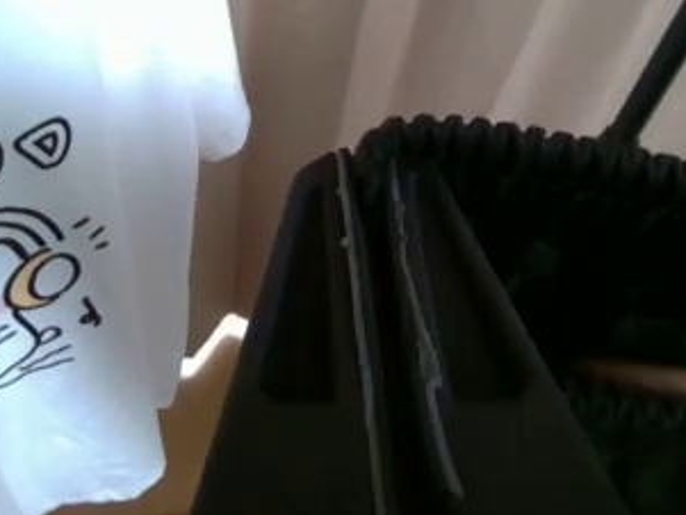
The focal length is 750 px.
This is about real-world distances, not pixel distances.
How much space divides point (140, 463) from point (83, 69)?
49.1 centimetres

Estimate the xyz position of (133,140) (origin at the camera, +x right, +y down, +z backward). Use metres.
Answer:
(-0.145, -0.082, -0.503)

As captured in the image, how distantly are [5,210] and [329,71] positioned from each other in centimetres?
55.7

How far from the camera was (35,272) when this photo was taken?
486 millimetres

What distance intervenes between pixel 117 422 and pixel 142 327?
0.101 meters

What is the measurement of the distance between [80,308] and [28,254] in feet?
0.265

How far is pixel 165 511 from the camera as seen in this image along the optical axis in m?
1.108

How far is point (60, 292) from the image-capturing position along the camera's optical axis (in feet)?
1.686

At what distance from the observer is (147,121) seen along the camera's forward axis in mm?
508

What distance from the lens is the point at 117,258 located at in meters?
0.530

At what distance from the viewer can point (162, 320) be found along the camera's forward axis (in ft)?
2.343

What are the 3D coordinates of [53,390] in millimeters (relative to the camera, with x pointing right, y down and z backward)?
(-235, 108, -595)

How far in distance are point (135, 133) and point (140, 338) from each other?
0.208 m

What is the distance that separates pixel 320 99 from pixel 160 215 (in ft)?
1.352

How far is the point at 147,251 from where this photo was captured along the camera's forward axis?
0.602 m

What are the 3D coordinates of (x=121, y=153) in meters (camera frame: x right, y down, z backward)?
(-0.152, -0.071, -0.497)

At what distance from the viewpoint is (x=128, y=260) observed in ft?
1.836

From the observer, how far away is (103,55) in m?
0.438
